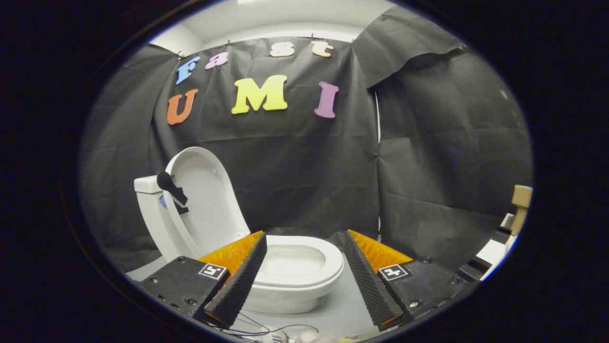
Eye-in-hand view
The camera is separated from pixel x=296, y=91 by 93.1 cm.
Pixel x=329, y=120 is at a depth of 101.3 cm.
Along the camera's viewing axis, pixel x=306, y=158 is 106.3 cm out.
Comparing pixel x=260, y=204 with pixel x=208, y=259, the object at greater depth is pixel x=260, y=204.
Pixel x=306, y=158 and pixel x=296, y=91 sit about 56.3 cm from each other.
The camera's distance to pixel x=330, y=123 comes out to 101.9 cm.
